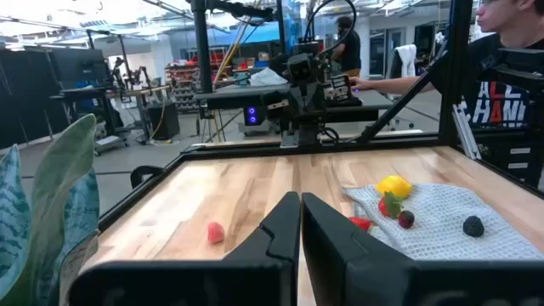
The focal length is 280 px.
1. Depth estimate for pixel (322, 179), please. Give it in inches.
25.8 inches
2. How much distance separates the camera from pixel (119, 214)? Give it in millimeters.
600 millimeters
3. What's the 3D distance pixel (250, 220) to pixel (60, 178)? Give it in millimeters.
417 millimeters
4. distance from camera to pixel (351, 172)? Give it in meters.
0.670 meters
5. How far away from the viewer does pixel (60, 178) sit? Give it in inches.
5.0 inches
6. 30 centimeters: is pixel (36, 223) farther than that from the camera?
no
